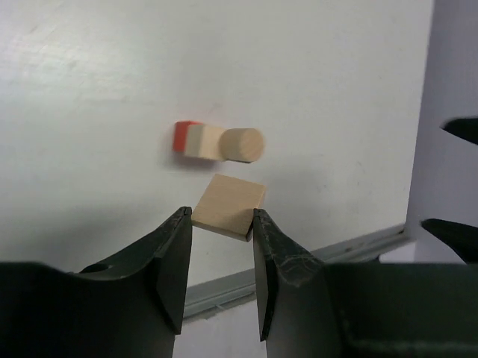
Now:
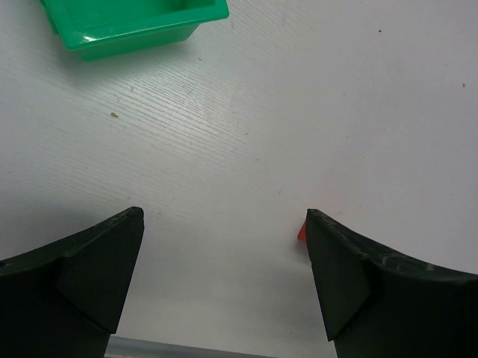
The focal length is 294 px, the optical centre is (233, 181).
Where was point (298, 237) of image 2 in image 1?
[173, 148]
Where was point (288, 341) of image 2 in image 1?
[207, 263]
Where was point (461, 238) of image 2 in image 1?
[360, 100]
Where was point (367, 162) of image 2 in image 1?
[233, 36]
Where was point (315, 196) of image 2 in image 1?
[179, 93]
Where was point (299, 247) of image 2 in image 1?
[182, 161]
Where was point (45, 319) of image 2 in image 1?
on the gripper
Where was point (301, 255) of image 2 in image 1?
[187, 169]
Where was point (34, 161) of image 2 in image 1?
out of view
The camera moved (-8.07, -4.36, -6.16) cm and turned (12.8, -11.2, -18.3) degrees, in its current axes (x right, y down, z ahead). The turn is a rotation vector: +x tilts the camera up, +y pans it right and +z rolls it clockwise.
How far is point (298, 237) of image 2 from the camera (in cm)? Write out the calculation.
Match in image 1: (173, 148)
Lens distortion: small
Corrected for the turn = (173, 148) rotated by (-12.8, 11.2, 18.3) degrees = (233, 205)
Shift in x = 233 - 298 = -65 px
Pixels from centre = 233 - 233 = 0 px
Depth = (focal length · move right - pixels from centre · move ahead) / shift = (294 · (-8.07) - 0 · (-6.16)) / (-65) = (-2372.58 - 0) / (-65) = -2372.58 / (-65) = 36.5 cm
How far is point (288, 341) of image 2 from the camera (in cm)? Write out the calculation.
Match in image 1: (207, 263)
Lens distortion: small
Corrected for the turn = (207, 263) rotated by (-12.8, 11.2, 18.3) degrees = (227, 334)
Shift in x = 227 - 288 = -61 px
Pixels from centre = 227 - 233 = -6 px
Depth = (focal length · move right - pixels from centre · move ahead) / shift = (294 · (-8.07) - (-6) · (-6.16)) / (-61) = (-2372.58 - 36.96) / (-61) = -2409.54 / (-61) = 39.5 cm
